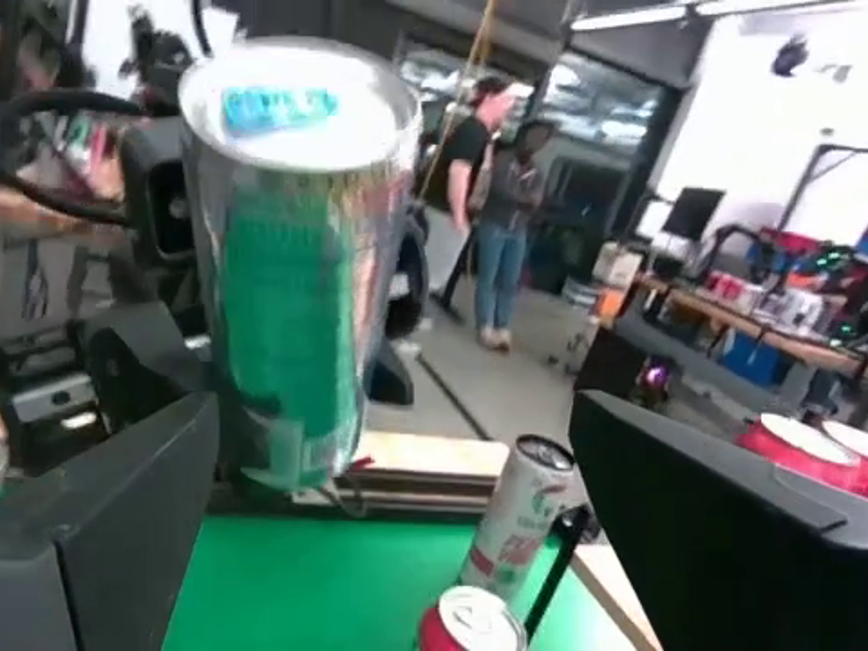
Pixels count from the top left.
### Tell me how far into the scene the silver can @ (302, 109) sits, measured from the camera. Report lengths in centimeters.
Roughly 13.0 centimeters

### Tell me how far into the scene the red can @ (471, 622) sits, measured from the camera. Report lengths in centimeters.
Roughly 34.3 centimeters

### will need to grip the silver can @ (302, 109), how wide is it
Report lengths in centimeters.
Roughly 5.0 centimeters

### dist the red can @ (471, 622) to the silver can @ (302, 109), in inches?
Roughly 12.6 inches

